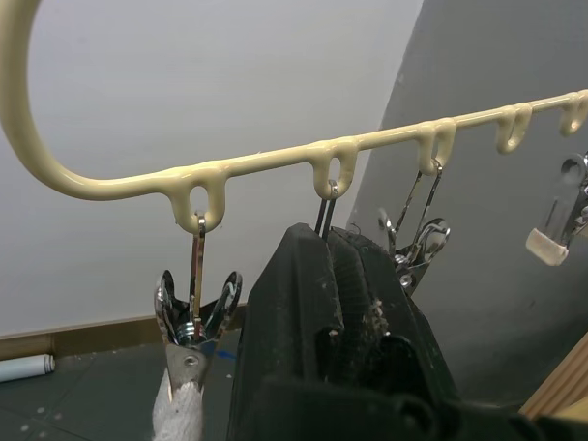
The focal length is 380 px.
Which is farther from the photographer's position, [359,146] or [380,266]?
[359,146]

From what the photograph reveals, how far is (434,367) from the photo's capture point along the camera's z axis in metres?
0.063

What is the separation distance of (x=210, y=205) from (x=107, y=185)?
0.027 meters

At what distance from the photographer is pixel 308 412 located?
53 millimetres

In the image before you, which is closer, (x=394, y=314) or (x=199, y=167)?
(x=394, y=314)

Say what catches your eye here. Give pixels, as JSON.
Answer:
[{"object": "hanger", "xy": [272, 161]}]

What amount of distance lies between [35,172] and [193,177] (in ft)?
0.121

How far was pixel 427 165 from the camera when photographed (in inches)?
5.49

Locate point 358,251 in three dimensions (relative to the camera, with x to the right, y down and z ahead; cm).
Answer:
(1.4, 0.7, 8.5)

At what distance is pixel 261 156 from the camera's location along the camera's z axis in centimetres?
10.3

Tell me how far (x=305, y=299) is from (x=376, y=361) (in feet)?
0.053

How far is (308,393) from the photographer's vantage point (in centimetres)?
5.4

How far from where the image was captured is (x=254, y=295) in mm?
74

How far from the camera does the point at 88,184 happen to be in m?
0.094

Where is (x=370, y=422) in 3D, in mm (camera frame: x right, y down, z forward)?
(11, 28, 52)

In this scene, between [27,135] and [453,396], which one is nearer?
[453,396]

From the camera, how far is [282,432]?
0.051 meters

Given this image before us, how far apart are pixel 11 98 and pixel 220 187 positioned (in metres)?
0.052
